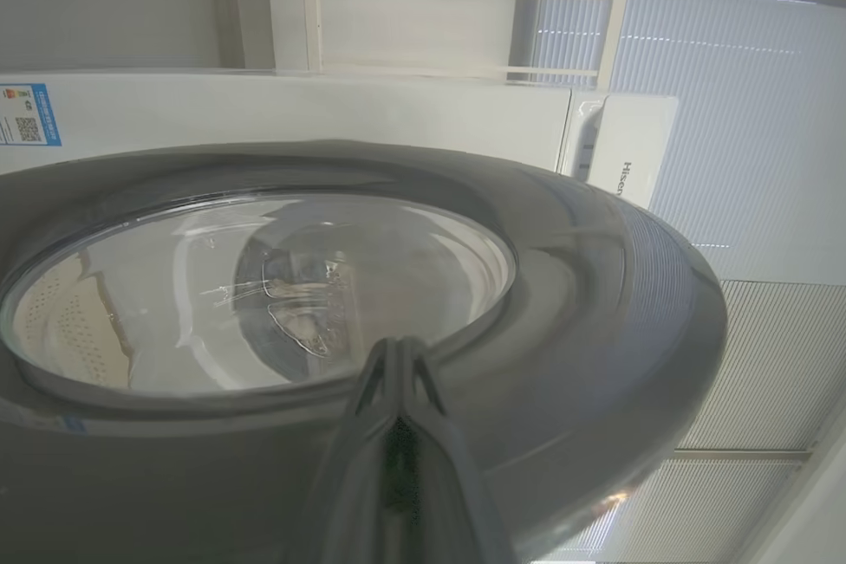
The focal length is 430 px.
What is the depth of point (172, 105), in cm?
44.5
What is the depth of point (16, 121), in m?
0.470
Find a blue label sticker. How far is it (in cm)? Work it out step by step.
Location: (9, 115)
Opposite edges: (8, 145), (9, 84)
Apparent size = √((9 − 8)² + (145 − 84)²) = 61 px
Real size ≈ 7.1 cm
Depth = focal length × real size ÷ apparent size = 430 × 7.1 ÷ 61 = 50.0 cm
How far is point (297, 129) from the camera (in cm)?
44.4
